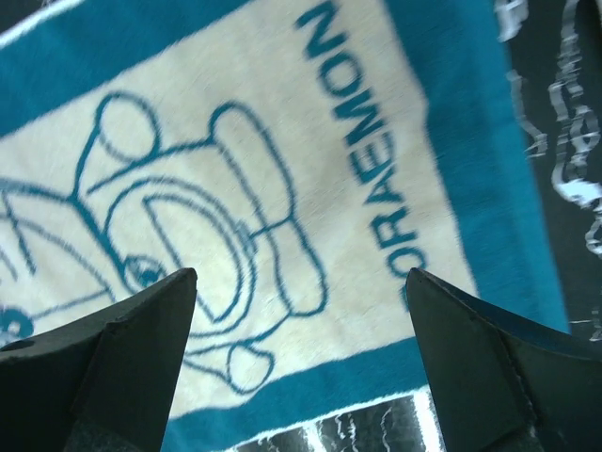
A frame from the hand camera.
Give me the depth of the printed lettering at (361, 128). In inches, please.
9 in.
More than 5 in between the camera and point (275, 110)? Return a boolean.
True
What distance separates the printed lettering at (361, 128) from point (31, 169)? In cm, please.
23 cm.
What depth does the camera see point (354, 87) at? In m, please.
0.22 m.
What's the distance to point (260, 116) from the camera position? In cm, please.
23 cm.
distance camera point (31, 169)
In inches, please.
10 in.
